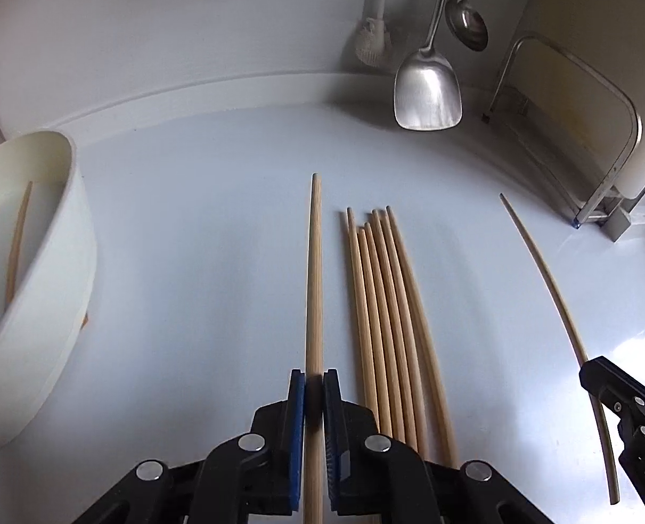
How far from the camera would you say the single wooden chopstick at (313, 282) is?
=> 15.8 centimetres
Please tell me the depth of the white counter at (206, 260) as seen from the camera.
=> 22.0 centimetres
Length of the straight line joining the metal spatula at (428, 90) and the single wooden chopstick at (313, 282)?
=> 27.7 centimetres
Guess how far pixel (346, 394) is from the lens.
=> 17.4 centimetres
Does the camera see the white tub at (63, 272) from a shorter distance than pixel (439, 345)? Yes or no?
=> yes
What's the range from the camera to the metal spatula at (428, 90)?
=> 30.9 centimetres
